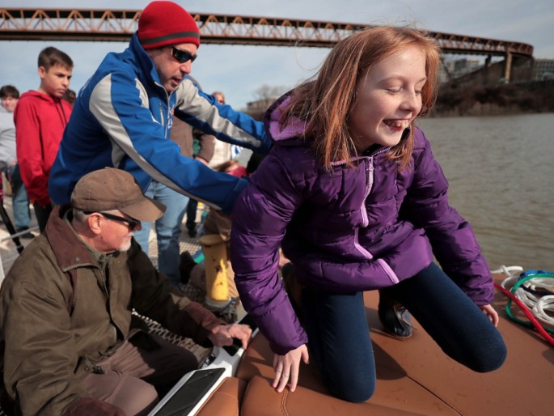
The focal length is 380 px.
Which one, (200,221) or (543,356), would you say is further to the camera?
(200,221)

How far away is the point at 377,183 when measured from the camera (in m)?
1.23

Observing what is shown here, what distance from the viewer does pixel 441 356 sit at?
137cm

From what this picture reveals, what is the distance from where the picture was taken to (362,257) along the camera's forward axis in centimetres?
135

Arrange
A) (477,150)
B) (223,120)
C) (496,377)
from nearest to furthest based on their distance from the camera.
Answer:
1. (496,377)
2. (223,120)
3. (477,150)

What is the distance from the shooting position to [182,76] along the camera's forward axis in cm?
170

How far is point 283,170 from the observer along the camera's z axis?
115 centimetres

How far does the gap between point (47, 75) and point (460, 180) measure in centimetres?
786

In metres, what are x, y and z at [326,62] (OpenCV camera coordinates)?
(0.15, -0.43, 1.14)

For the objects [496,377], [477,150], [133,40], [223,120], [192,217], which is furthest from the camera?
[477,150]

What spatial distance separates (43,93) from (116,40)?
3217 cm

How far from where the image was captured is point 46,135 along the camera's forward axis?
242 cm

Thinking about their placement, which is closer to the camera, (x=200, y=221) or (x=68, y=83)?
(x=68, y=83)

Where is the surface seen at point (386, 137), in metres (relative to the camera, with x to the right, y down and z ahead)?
(0.32, -0.21, 1.13)

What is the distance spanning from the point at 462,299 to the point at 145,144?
127 cm

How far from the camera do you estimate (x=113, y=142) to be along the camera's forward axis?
1.56 metres

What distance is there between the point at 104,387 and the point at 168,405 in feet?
1.29

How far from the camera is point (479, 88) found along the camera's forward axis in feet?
112

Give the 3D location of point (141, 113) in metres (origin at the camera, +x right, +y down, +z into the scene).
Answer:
(-0.50, -0.35, 1.42)

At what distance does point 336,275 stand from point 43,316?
925 mm

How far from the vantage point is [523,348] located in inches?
54.8

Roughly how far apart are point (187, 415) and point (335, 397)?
0.44 metres

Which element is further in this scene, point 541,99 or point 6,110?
point 541,99
